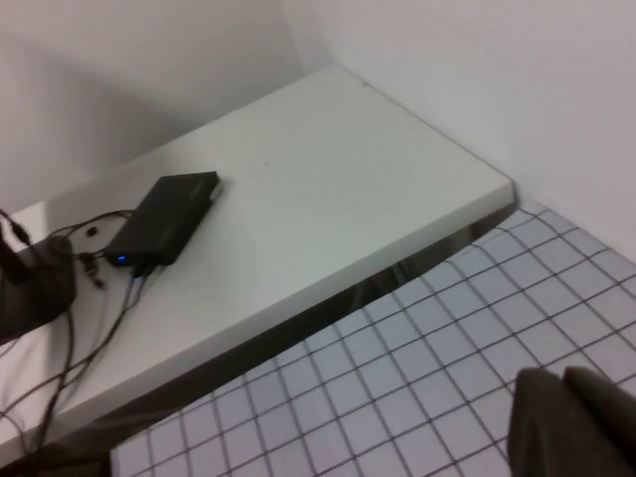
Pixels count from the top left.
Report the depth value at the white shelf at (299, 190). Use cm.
92.8 cm
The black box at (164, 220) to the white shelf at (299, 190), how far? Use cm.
21.2 cm
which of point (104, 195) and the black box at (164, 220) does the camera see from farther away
point (104, 195)
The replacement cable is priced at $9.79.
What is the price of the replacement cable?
The replacement cable is priced at $9.79.
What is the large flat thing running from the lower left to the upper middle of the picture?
It looks like a white tabletop or shelf.
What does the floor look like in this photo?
It is pale with a grid of darker lines, like square tiles.
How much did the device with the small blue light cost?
I can't tell its cost from the photo.
